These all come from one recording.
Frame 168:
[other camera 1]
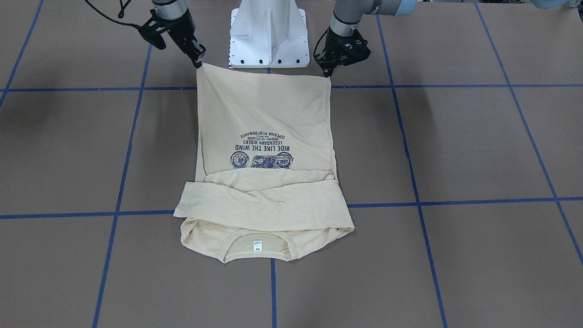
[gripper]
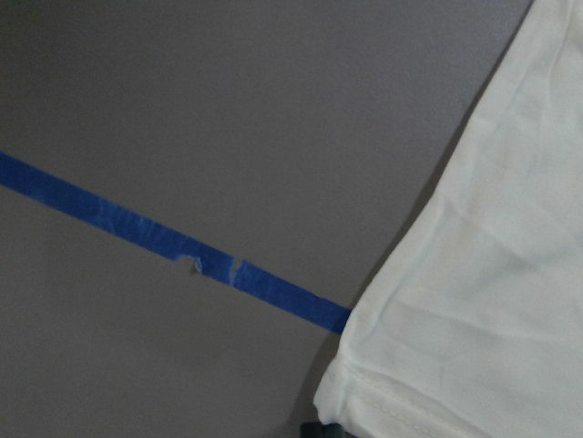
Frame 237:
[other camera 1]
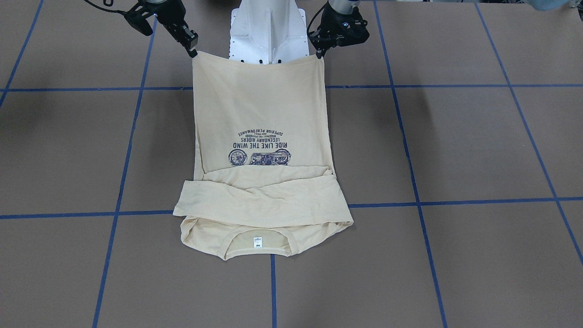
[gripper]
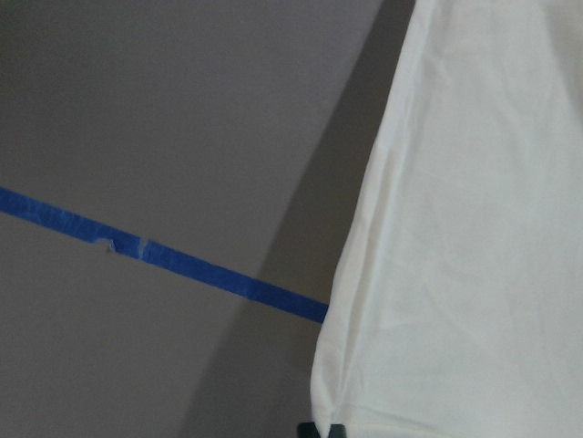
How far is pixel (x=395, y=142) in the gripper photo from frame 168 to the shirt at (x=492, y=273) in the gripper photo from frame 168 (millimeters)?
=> Roughly 63 mm.
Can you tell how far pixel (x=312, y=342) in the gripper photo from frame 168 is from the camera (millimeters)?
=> Roughly 158 mm.
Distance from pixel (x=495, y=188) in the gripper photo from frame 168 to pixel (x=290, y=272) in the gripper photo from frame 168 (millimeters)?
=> Roughly 85 mm.
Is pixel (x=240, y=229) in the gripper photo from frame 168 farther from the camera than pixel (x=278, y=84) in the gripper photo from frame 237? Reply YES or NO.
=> NO.
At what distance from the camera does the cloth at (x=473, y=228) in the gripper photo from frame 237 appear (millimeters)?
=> Roughly 213 mm.
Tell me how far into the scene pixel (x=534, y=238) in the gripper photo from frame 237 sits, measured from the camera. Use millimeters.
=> Roughly 219 mm.
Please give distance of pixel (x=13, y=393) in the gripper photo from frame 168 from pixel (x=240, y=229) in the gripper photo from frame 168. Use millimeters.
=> Roughly 97 mm.
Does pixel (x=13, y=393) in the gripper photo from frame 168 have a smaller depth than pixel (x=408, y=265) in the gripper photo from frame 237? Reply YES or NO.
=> YES.
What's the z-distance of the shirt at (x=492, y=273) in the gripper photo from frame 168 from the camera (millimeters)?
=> Roughly 164 mm.
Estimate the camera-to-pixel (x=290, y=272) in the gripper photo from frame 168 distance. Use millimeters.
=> Roughly 156 mm.
